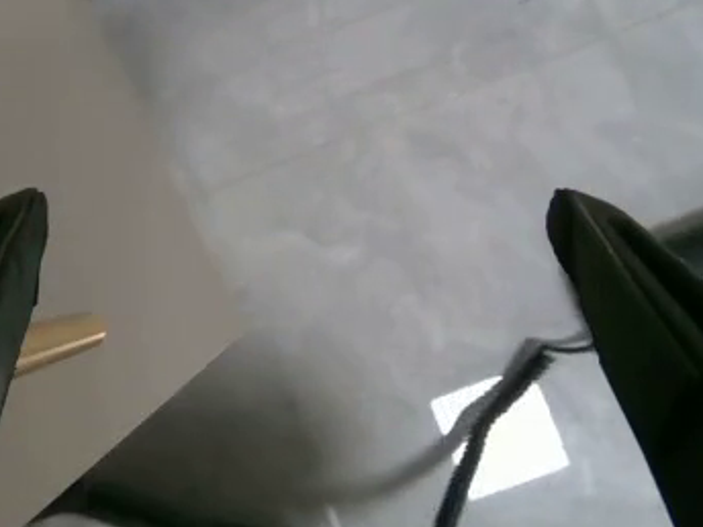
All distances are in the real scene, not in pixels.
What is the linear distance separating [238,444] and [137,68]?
0.443 m

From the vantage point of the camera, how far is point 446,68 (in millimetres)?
756

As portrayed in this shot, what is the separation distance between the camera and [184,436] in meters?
0.748

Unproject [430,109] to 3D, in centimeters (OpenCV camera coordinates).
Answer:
(8.3, -17.1, 75.6)

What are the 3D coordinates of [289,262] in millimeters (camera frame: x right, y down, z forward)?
(-72, -1, 750)

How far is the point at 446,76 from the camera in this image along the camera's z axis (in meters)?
0.756

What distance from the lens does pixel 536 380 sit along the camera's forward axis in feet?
2.485

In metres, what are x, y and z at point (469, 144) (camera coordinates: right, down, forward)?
(0.125, -0.132, 0.759)

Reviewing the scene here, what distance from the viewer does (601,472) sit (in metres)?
0.757

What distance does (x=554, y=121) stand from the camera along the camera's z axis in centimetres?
76.3

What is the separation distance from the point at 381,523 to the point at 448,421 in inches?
5.23

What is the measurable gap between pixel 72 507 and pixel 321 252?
1.190ft

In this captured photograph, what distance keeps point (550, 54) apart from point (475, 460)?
1.448ft

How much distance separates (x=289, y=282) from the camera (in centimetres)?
75.0

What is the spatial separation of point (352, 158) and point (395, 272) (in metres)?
0.135

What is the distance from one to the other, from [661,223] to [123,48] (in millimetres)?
627

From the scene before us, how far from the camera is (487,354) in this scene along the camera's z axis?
759mm

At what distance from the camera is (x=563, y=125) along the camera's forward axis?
763 millimetres
